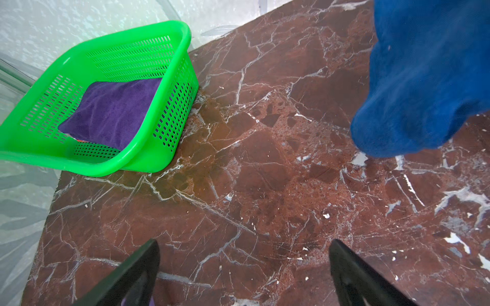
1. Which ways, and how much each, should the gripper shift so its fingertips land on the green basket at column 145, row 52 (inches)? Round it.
left 8 inches, up 4 inches, forward 13 inches
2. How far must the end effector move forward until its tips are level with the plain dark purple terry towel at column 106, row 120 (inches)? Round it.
11 inches
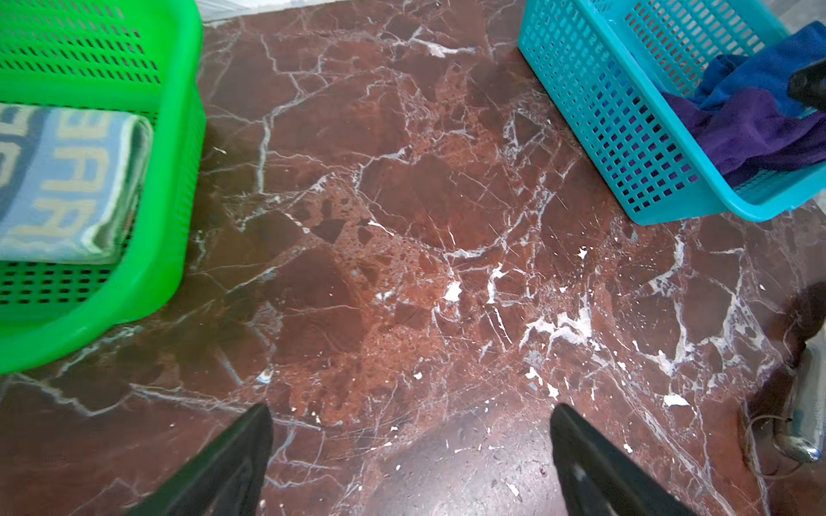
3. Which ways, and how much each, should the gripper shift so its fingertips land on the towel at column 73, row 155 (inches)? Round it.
left 10 inches, up 2 inches, forward 7 inches
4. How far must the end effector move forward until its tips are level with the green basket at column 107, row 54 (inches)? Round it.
9 inches
